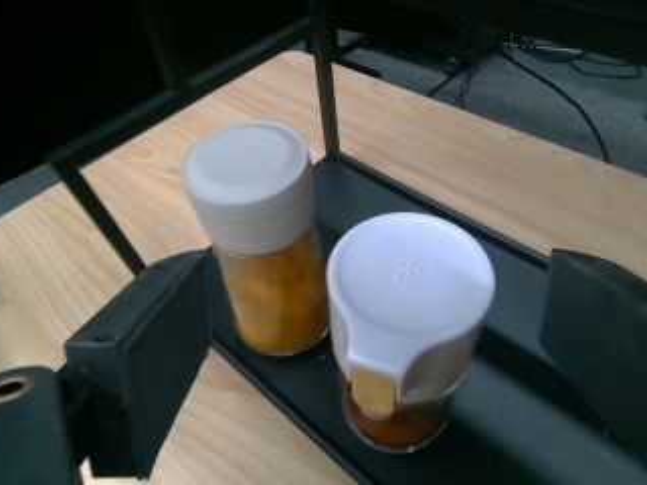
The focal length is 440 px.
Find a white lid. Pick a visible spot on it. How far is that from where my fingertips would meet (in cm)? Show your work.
Where the fingertips would meet: at (367, 276), depth ≈ 11.2 cm
White lid: at (245, 170), depth ≈ 18.6 cm
Ahead = object depth - fingertip depth = 18.6 - 11.2 = 7.4 cm
Right of the fingertips ≈ -4.6 cm
Down from the fingertips ≈ -3.9 cm
Distance = √(ahead² + right² + down²) = √(7.4² + (-4.6)² + (-3.9)²) = 9.5 cm
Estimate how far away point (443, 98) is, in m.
1.569
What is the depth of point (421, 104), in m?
0.474
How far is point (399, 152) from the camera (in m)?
0.425
